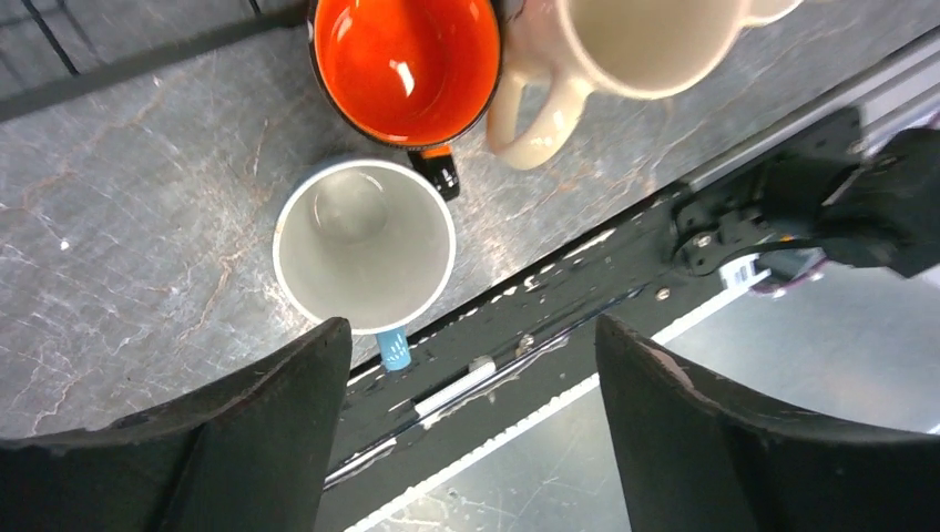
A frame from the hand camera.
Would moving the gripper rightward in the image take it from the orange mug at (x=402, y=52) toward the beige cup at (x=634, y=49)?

yes

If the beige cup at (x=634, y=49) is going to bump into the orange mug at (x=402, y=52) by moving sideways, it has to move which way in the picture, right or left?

left

